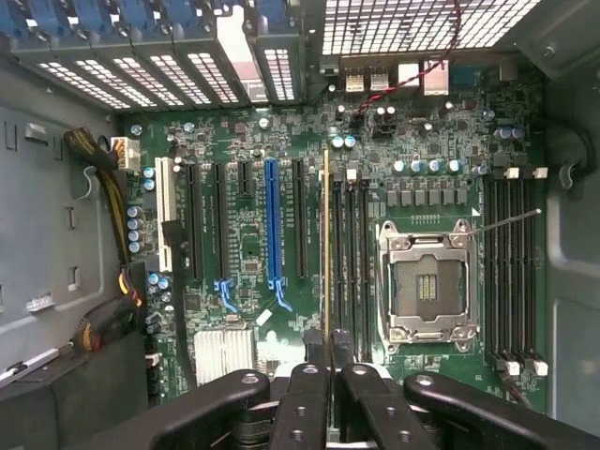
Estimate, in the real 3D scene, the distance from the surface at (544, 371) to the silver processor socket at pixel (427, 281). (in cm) The distance is about 10.3 centimetres.
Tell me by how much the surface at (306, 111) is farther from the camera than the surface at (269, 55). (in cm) Just about 8.7 centimetres.
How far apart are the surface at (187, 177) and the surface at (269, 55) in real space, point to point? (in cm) I'd say 12.1 centimetres.
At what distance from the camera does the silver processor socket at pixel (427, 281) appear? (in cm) That's 28.1 centimetres.
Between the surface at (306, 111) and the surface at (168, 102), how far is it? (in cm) approx 10.2 centimetres
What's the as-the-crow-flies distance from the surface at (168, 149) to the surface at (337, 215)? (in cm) 14.1 centimetres or so.
